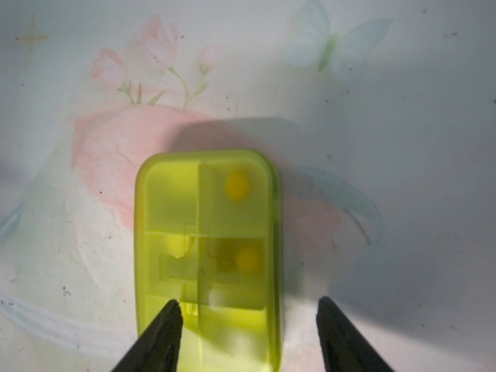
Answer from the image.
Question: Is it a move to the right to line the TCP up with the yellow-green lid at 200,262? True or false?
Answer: false

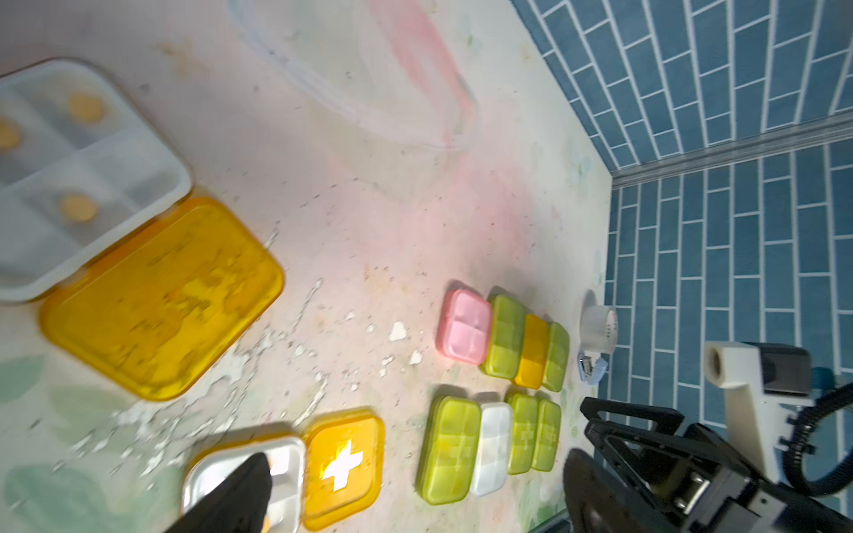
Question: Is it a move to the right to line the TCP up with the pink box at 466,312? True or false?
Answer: true

